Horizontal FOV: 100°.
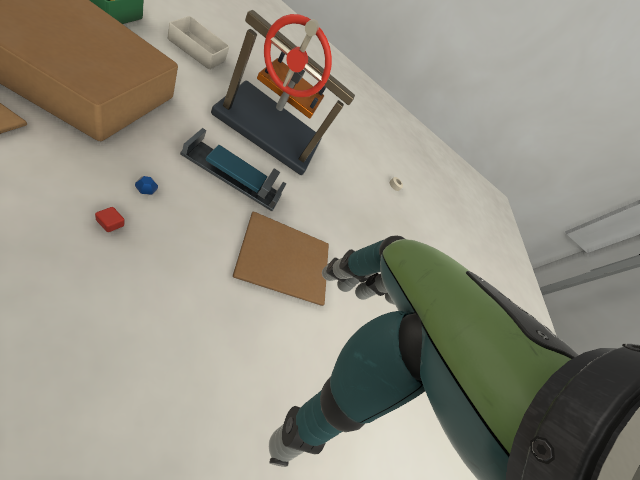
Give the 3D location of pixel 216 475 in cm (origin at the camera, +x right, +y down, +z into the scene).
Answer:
(-11.0, 24.9, 28.4)

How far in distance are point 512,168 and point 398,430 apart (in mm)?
1652

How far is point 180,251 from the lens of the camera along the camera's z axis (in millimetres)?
376

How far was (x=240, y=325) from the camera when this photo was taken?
1.219 feet

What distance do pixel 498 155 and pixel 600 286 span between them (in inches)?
41.30

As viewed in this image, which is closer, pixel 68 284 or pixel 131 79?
pixel 68 284

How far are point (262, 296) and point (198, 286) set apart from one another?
0.092m

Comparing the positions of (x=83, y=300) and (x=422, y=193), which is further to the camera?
(x=422, y=193)

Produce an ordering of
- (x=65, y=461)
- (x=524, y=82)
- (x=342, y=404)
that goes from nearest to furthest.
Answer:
(x=342, y=404)
(x=65, y=461)
(x=524, y=82)

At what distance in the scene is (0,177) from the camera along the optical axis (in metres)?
0.308

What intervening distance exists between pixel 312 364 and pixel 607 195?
2.042 m

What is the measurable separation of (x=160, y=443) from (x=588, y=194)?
218.3cm

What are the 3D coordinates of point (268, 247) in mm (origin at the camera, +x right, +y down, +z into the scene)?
(-86, 13, 449)

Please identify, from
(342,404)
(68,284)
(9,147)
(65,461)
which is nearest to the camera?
(342,404)

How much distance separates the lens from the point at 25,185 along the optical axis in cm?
31.7

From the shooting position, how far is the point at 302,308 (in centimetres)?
43.7

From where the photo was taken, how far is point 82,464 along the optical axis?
24.0cm

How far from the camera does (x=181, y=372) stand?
0.311 meters

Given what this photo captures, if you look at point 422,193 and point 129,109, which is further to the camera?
point 422,193

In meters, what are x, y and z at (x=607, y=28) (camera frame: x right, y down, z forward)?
(1.139, -0.838, 1.065)

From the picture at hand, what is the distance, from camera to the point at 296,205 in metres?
0.543

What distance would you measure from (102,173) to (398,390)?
45.3 cm

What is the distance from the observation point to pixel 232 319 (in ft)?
1.213
